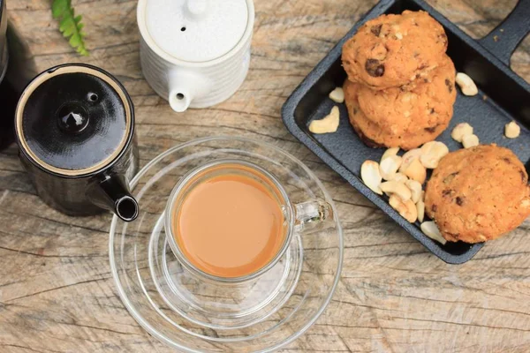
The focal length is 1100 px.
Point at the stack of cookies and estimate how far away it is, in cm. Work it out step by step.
Position in the image: (398, 81)
Edge pixels: (398, 146), (405, 11)
Size in the image = sqrt((405 - 398)^2 + (146 - 11)^2) = 135 px
True size ≈ 8.0 cm
Depth = focal length * true size / size in the image = 1100 * 8.0 / 135 = 65.2 cm
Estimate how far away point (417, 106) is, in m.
0.65
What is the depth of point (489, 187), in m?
0.64
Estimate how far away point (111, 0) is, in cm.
68.3
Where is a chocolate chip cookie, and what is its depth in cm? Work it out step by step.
Position in the image: (394, 49)
Edge pixels: (344, 66), (444, 33)
Size in the image = sqrt((444 - 344)^2 + (66 - 33)^2) = 105 px
True size ≈ 6.1 cm
Depth = focal length * true size / size in the image = 1100 * 6.1 / 105 = 63.9 cm
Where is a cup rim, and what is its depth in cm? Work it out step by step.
Position in the image: (183, 257)
Edge pixels: (164, 218), (293, 227)
Size in the image = sqrt((293 - 164)^2 + (227 - 218)^2) = 129 px
True size ≈ 7.2 cm
Depth = focal length * true size / size in the image = 1100 * 7.2 / 129 = 61.4 cm
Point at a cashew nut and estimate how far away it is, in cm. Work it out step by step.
Position in the image: (371, 176)
Edge pixels: (366, 161), (379, 194)
Size in the image = sqrt((379 - 366)^2 + (194 - 161)^2) = 35 px
True size ≈ 2.2 cm
Depth = focal length * true size / size in the image = 1100 * 2.2 / 35 = 69.1 cm
